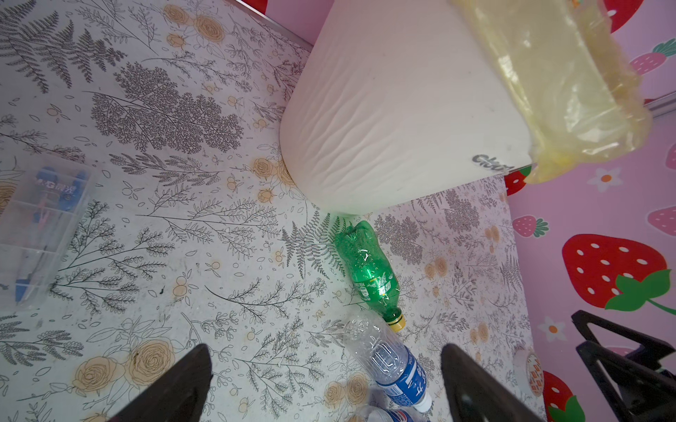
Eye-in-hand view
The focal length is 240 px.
Input: What's the camera's distance to the point at [343, 402]? Report lengths in m. Number only.
Output: 0.329
Input: How far does the point at [282, 368] lie from the point of view of this shot? Report lengths in m. Number only.
Output: 0.296
Input: Checking: how far is the point at [525, 103] from my camera right now? Report lengths in m. Number only.
Output: 0.139
Input: What distance separates the point at [564, 45] from the point at [341, 365]? Report lengths in m. Number only.
Output: 0.365
